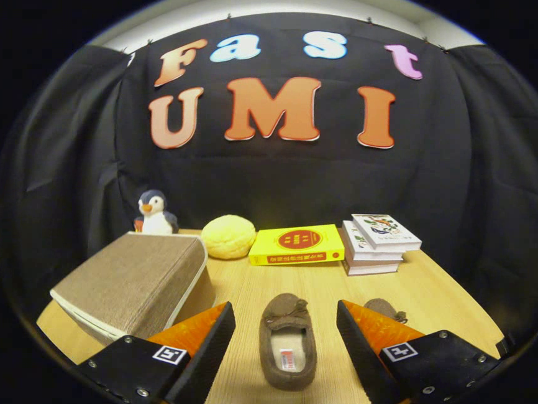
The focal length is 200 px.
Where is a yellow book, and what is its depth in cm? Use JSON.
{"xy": [296, 243], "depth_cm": 58.1}
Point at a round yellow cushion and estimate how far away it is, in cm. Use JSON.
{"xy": [228, 236], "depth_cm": 54.1}
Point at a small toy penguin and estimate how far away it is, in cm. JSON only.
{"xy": [156, 214], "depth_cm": 55.9}
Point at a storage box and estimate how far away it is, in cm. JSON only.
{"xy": [135, 282], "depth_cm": 20.9}
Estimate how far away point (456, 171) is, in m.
0.693
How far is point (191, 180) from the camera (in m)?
0.783
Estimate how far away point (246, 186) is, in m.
0.782
